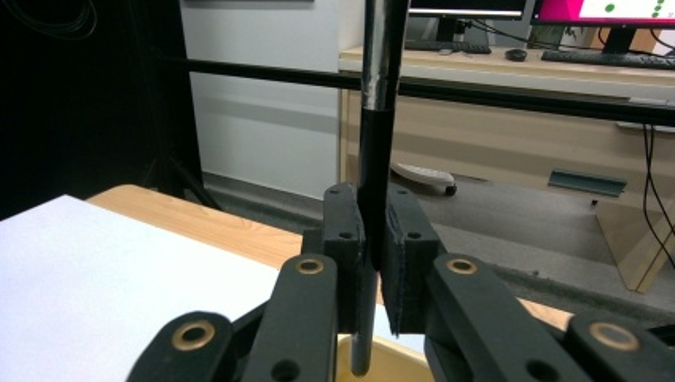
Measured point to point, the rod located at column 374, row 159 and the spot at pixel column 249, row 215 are 1.61m apart.
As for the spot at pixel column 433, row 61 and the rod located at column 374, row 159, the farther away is the spot at pixel column 433, row 61.
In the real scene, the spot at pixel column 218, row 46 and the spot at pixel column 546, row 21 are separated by 1.33m, point to point.
